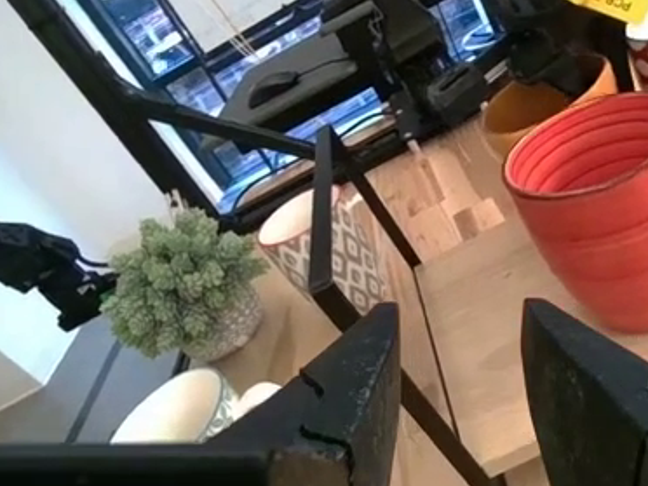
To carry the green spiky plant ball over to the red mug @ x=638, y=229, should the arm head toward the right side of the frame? yes
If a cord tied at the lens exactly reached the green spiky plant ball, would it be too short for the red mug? no
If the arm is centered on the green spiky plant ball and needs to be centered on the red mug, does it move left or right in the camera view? right
